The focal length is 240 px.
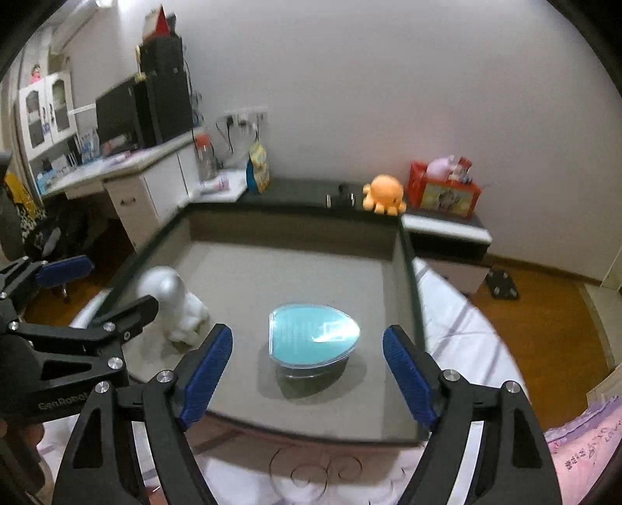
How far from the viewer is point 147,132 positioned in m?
0.796

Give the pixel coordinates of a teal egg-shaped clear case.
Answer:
[313, 336]

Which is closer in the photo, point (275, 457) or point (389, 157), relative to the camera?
point (275, 457)

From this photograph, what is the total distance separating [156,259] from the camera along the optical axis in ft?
0.798

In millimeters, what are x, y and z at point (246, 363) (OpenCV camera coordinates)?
(-50, 82, 186)

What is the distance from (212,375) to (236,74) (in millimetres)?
1296

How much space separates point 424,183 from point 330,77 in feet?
2.102

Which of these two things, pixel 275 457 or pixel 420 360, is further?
pixel 275 457

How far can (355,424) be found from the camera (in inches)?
5.77

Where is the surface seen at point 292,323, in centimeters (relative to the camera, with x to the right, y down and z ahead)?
(-1.0, 4.2, 17.6)

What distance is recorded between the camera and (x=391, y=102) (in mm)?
862

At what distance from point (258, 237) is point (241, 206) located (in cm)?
4.5

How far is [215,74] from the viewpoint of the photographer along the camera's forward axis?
2.825 feet

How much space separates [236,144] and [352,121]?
0.608 m

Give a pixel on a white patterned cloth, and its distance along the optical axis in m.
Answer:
(458,318), 0.209 m

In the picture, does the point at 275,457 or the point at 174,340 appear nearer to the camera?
the point at 275,457

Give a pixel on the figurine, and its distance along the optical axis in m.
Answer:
(175, 307), 0.177 m

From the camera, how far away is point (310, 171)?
1.180m

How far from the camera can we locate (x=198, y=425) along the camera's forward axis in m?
0.145

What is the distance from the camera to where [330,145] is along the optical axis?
106.9cm
